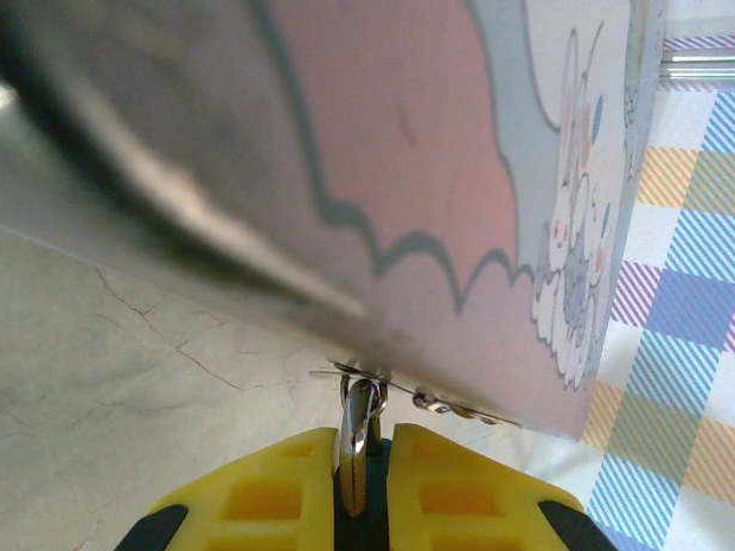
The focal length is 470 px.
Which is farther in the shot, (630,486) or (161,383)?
(630,486)

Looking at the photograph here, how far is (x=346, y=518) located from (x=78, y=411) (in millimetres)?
70

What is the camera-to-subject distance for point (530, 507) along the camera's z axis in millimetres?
62

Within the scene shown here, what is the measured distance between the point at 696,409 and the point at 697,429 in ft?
0.08

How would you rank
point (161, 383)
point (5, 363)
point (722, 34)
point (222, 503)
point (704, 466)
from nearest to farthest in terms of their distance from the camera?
point (222, 503)
point (5, 363)
point (161, 383)
point (704, 466)
point (722, 34)

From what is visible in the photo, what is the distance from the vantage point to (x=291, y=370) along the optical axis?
159 mm

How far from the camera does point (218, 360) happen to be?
0.430 feet

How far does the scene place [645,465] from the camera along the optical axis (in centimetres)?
60.5

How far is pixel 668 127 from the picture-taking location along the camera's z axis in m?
0.69

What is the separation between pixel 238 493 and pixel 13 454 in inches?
2.30

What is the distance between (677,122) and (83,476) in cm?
82.1

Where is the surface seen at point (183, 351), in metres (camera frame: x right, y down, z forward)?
(-0.048, 0.020, 0.120)

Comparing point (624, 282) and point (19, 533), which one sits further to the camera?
point (624, 282)

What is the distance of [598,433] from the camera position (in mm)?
639

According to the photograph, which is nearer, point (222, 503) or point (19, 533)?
point (222, 503)

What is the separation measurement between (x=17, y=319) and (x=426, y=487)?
81 millimetres

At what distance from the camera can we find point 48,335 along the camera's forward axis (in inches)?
3.62

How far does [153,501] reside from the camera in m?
0.12

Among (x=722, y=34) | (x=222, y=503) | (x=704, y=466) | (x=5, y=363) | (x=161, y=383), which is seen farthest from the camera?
(x=722, y=34)

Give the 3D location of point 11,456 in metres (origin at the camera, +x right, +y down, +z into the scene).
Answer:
(-0.073, 0.037, 0.092)

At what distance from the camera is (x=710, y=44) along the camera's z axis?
642 millimetres

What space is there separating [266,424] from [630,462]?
627 millimetres

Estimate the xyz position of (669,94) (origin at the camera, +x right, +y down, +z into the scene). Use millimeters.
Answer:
(448, -270, 697)
